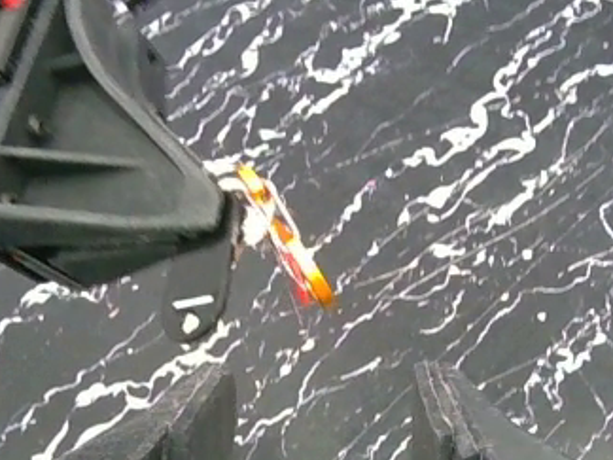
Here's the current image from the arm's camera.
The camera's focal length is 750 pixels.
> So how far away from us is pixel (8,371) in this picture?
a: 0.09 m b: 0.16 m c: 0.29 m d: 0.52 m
d
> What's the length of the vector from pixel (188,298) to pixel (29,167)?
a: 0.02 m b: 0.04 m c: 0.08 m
c
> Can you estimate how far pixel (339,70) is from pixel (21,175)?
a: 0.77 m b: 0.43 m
b
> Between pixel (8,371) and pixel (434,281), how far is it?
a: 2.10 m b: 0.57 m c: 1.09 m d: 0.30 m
d
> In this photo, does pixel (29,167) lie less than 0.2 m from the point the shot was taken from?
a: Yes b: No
b
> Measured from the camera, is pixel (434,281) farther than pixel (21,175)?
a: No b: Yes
b
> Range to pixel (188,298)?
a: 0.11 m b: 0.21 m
b
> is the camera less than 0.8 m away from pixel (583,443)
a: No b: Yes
b
